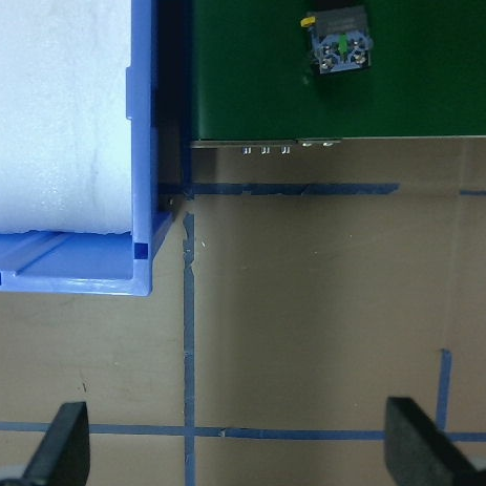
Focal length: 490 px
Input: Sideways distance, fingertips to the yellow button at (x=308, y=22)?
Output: To be in line with the yellow button at (x=308, y=22), the fingertips should slide 62 millimetres right.
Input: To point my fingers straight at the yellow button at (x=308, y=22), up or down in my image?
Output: In my own camera frame, to point at the yellow button at (x=308, y=22) I have to go up.
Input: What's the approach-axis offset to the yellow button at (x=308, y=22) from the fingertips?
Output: The gripper's remaining advance to be level with the yellow button at (x=308, y=22) is 188 millimetres.
